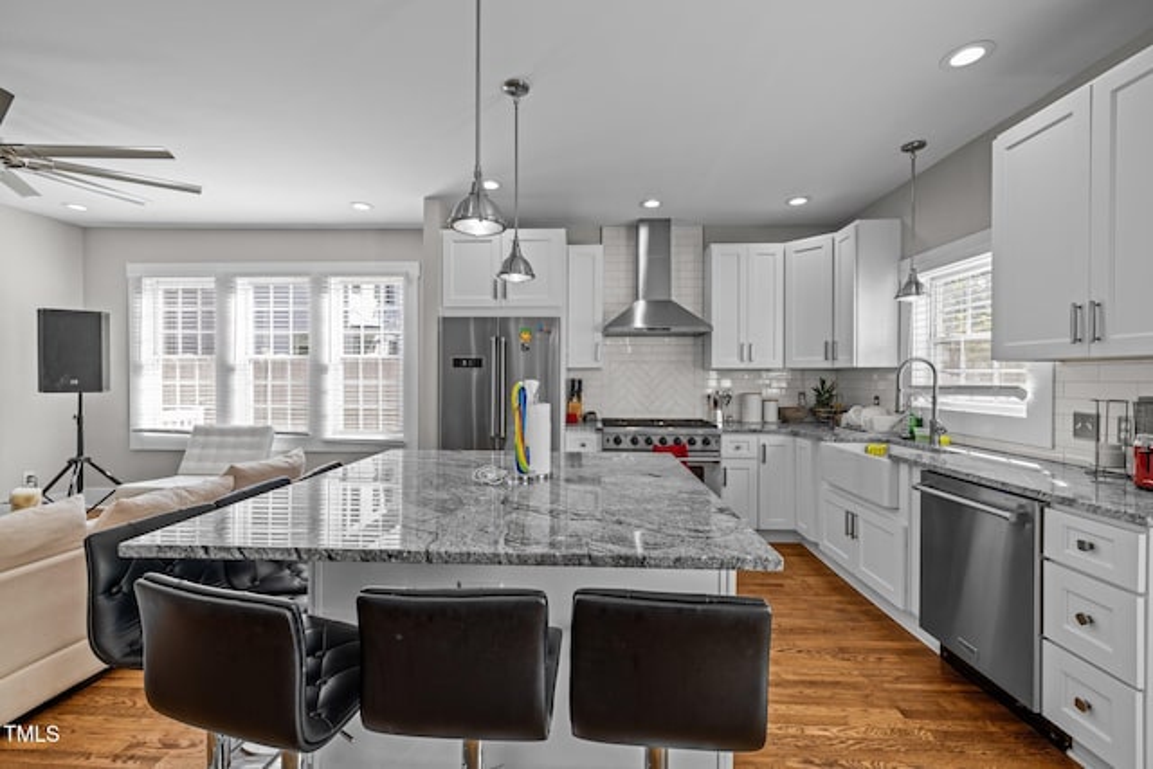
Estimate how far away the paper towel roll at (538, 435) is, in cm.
199.6
